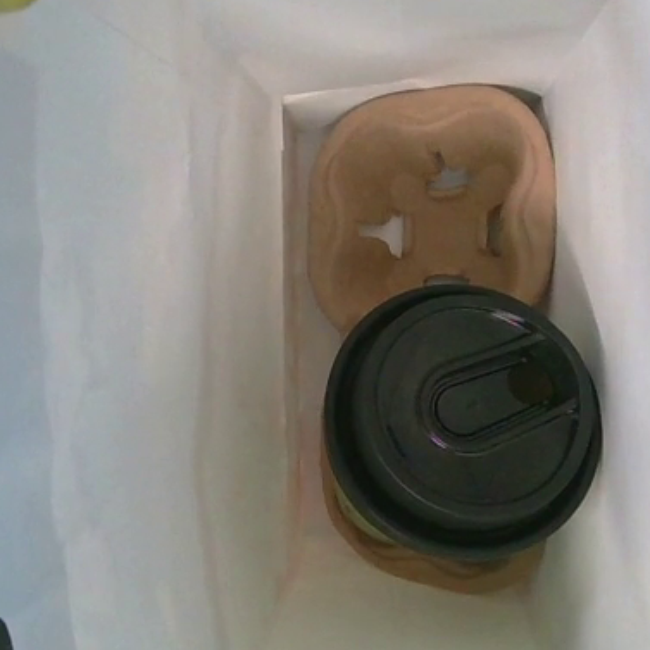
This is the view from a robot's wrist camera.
Question: Answer with one object name: which is closer to the gripper's fingertips, the brown pulp carrier seen at [428, 199] or the takeout coffee seen at [462, 419]?
Answer: takeout coffee

Question: From the camera's view, to reach the brown pulp carrier seen at [428, 199], which way must the paper bag seen at [145, 404] travel horizontally?
Answer: right

Question: Relative to the paper bag seen at [145, 404], is the brown pulp carrier seen at [428, 199] closer to or farther from the camera?
Answer: farther

Question: From what you can see on screen, is the paper bag seen at [145, 404] up or down from the brown pulp carrier seen at [428, 199]?
Answer: down

